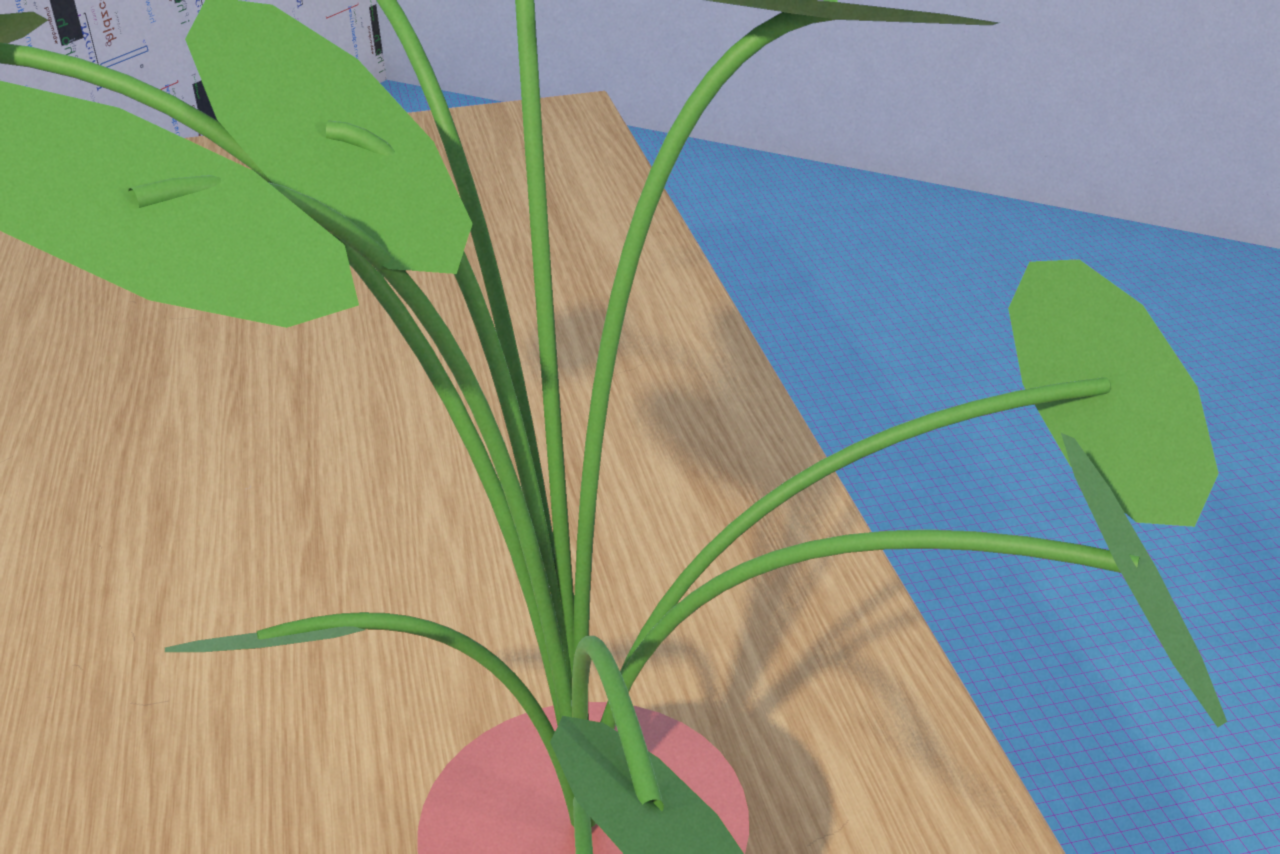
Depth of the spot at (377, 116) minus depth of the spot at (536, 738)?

About -131 millimeters

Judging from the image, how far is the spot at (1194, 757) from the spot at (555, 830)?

About 1290 millimeters

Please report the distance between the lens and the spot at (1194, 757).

About 1494 millimeters

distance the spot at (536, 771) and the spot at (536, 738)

About 13 millimeters

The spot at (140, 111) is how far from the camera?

About 2725 millimeters

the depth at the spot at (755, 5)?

About 259 millimeters

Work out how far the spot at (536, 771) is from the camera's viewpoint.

About 402 millimeters

